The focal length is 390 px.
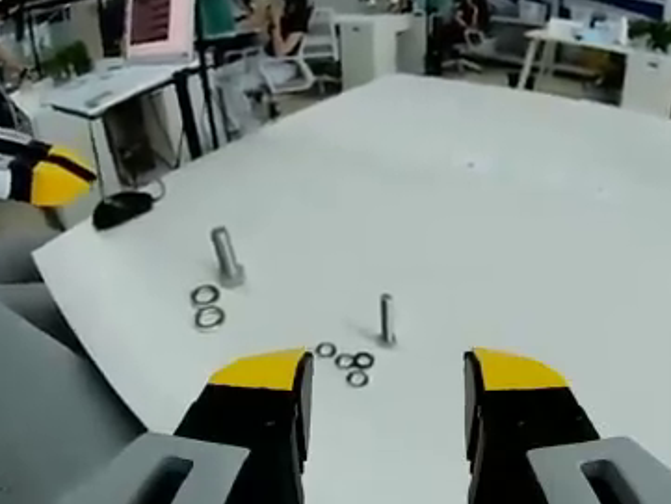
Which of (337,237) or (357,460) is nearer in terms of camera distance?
(357,460)

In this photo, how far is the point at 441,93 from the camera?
1.001m

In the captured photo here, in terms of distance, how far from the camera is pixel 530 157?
24.86 inches

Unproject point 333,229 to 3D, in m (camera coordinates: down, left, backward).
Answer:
(-0.029, 0.002, -0.510)

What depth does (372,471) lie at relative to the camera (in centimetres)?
25.5

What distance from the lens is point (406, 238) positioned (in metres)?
0.478

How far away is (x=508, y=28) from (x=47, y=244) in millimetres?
5292

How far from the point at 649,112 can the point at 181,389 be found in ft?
9.793

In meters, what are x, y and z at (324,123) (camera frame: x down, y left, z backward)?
(-0.287, 0.027, -0.850)

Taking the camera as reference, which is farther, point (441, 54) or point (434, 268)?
point (441, 54)

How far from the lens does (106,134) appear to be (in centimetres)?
190.2

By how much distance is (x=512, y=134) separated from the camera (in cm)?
72.3

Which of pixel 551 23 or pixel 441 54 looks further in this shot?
pixel 441 54

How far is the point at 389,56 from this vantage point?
3.380 meters

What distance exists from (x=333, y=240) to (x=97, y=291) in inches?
12.43

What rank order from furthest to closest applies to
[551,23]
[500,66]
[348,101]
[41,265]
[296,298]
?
1. [500,66]
2. [551,23]
3. [348,101]
4. [41,265]
5. [296,298]

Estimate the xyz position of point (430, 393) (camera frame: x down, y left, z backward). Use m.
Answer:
(0.119, -0.075, -0.304)

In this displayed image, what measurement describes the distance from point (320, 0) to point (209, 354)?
663.1 centimetres

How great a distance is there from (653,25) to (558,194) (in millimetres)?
3033

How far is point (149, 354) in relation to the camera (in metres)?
0.356

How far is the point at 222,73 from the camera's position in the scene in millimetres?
2365

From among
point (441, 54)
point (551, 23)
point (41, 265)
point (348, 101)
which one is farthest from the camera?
point (441, 54)

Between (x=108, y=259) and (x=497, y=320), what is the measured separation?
0.494 metres
